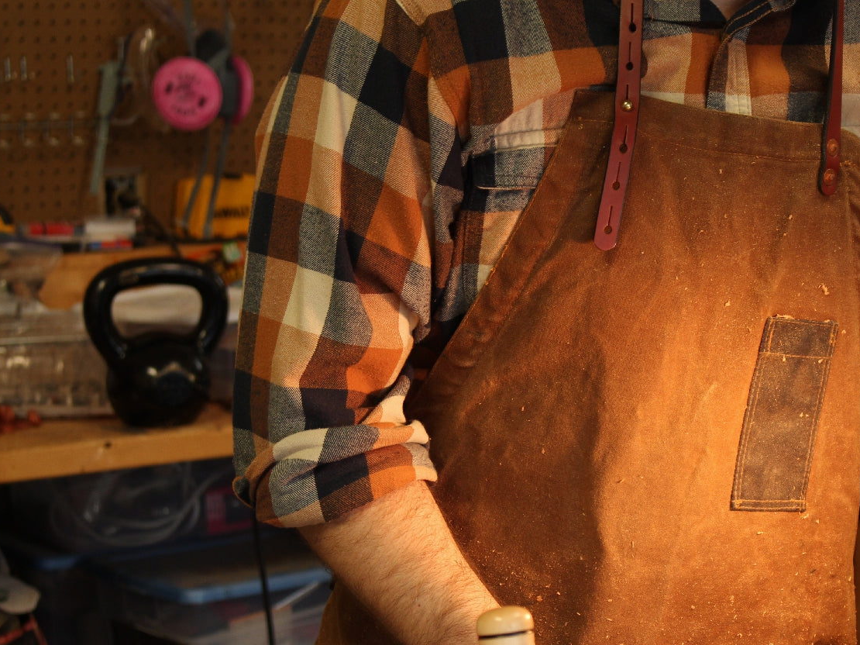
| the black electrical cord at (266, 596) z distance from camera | 8.6 feet. |
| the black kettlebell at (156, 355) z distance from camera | 8.1 feet. |
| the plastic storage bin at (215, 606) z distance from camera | 8.7 feet. |
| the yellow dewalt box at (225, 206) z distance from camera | 10.3 feet. |
